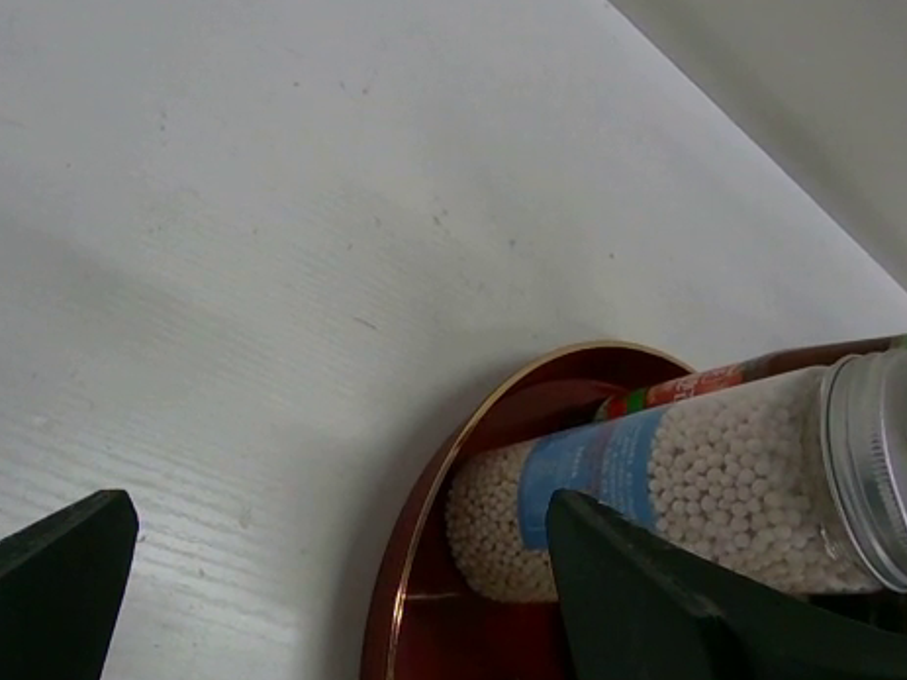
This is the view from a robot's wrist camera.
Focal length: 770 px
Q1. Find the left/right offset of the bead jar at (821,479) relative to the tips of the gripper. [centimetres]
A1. 11.1 centimetres to the right or so.

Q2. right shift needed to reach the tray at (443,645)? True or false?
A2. True.

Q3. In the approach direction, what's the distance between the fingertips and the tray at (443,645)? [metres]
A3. It's 0.029 metres.

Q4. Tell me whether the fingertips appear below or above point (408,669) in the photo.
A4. In the photo, the fingertips are above point (408,669).

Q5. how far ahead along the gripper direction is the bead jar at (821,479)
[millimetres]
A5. Around 19 millimetres forward.

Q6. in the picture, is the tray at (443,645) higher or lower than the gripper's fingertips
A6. In the picture, the tray at (443,645) appears lower than the gripper's fingertips.

